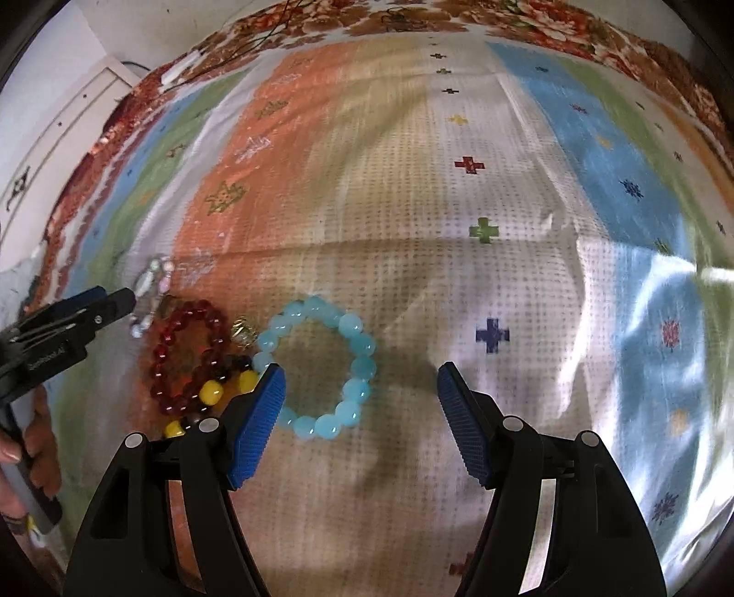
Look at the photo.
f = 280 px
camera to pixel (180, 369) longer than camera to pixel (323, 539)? yes
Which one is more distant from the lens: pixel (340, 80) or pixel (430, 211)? pixel (340, 80)
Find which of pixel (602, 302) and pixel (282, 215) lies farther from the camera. pixel (282, 215)
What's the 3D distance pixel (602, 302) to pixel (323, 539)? 18.6 cm
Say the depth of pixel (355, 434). 11.8 cm
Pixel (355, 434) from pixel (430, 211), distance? 12.2 cm
